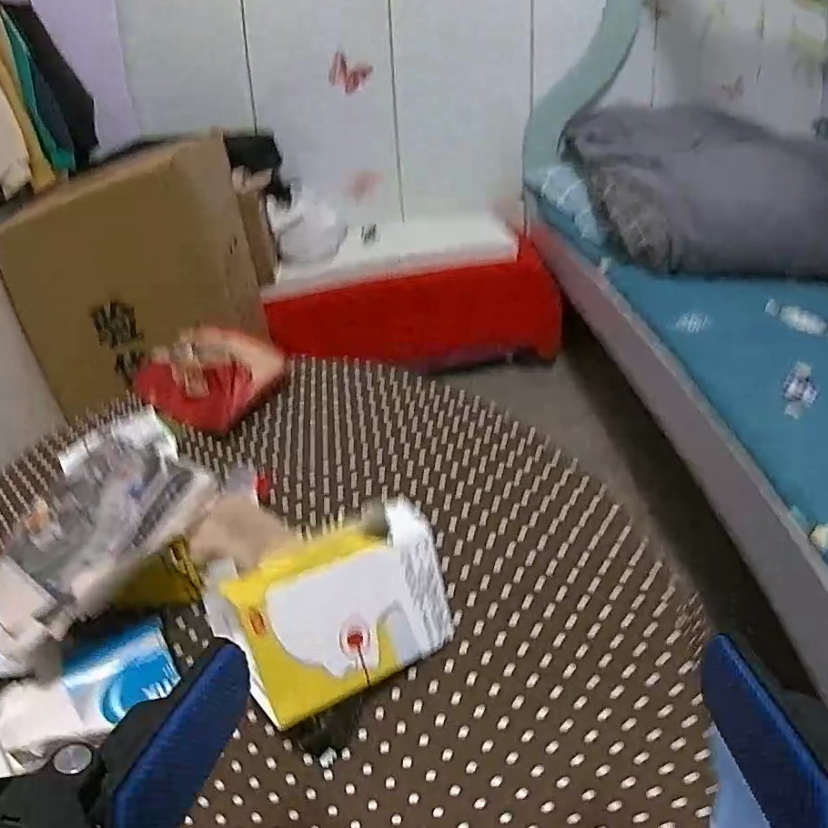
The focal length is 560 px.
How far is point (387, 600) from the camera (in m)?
0.231
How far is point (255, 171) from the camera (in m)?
1.220
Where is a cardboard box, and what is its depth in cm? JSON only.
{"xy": [135, 254], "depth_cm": 82.4}
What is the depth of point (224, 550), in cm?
26.2
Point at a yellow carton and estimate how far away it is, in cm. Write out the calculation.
Location: (342, 608)
Endpoints: (310, 539), (374, 683)
Apparent size = √((374 - 310)² + (683 - 539)²) = 158 px
Real size ≈ 6.6 cm
Depth = focal length × real size / apparent size = 560 × 6.6 / 158 = 23.4 cm
